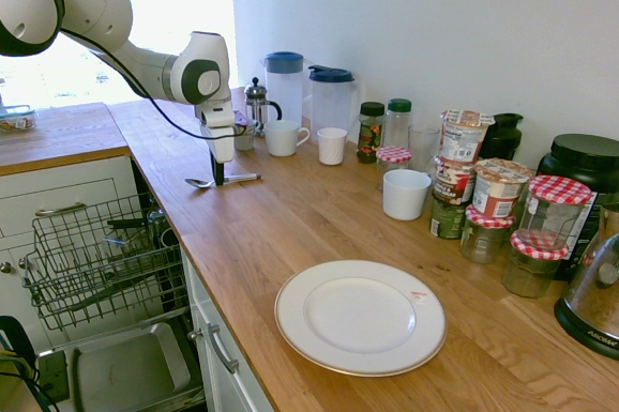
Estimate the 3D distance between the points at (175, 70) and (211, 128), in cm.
14.3
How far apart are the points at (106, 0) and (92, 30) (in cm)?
4.5
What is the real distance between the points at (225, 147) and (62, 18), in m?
0.44
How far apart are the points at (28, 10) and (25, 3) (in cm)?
0.6
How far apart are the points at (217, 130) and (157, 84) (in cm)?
14.8
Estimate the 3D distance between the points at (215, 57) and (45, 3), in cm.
42.8
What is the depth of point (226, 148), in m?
0.91
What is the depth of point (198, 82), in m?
0.80
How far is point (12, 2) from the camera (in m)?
0.42
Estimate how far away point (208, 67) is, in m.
0.81
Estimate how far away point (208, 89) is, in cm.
82.9
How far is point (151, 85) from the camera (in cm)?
82.1
